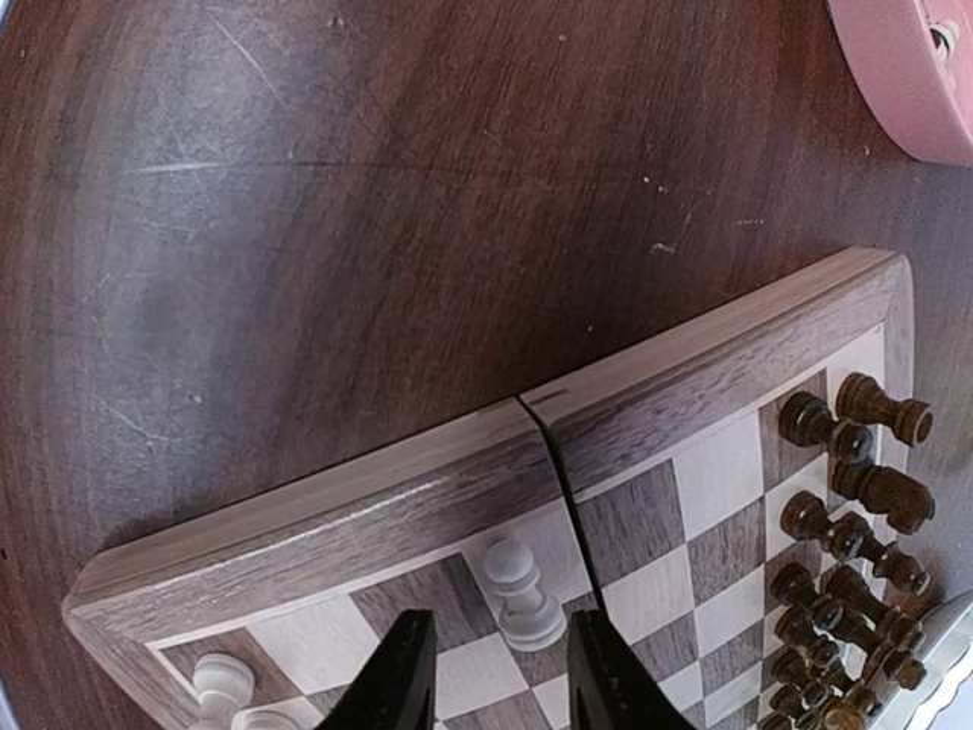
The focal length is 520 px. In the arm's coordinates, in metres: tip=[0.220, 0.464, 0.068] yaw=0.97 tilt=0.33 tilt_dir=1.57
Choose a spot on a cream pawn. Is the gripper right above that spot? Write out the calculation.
Cream pawn: at (522, 593)
Going straight down, the gripper lands at: (471, 564)
Offset right in the picture ≈ 0.011 m
Offset up in the picture ≈ -0.007 m
Picture right, in the arm's axes = (cos(yaw), sin(yaw)) = (cos(0.97), sin(0.97)) = (0.565, 0.825)
Picture up, in the arm's axes = (-sin(yaw), cos(yaw)) = (-0.825, 0.565)
Move = offset right × picture right + offset up × picture up = 0.011 × (0.565, 0.825) + (-0.007) × (-0.825, 0.565) = (0.012, 0.005) m
Target = tip + move = (0.220, 0.464) + (0.012, 0.005) = (0.232, 0.469) m
Length of the move = √(0.012² + 0.005²) = 0.013 m
Lined up (within 0.02 m)? 0.013 < 0.02, so yes
